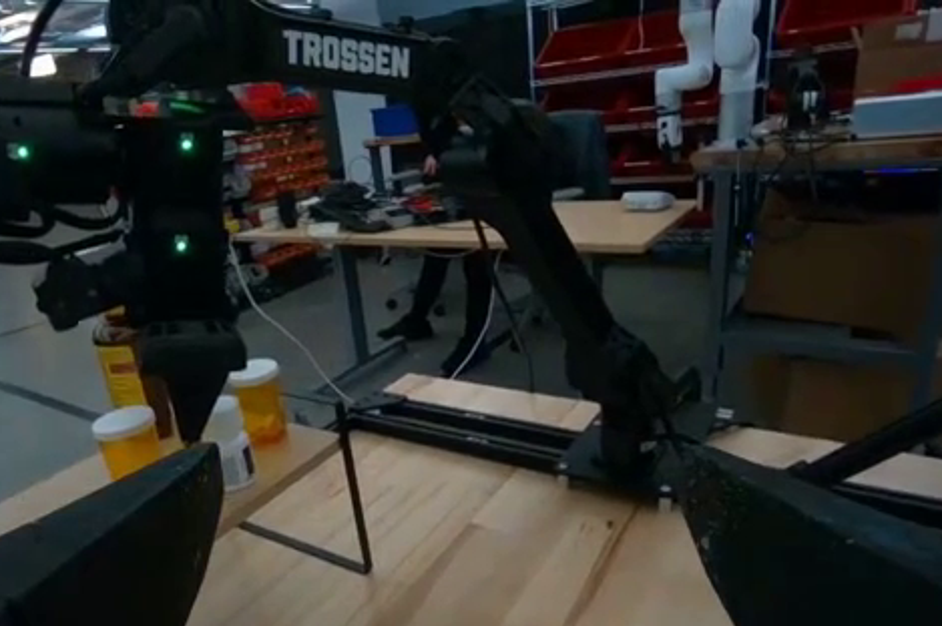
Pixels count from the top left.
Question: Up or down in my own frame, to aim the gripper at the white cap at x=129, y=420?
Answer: down

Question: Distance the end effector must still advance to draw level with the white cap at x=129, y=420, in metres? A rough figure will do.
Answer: 0.34m

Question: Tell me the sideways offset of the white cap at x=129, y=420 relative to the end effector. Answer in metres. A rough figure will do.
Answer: 0.22m left

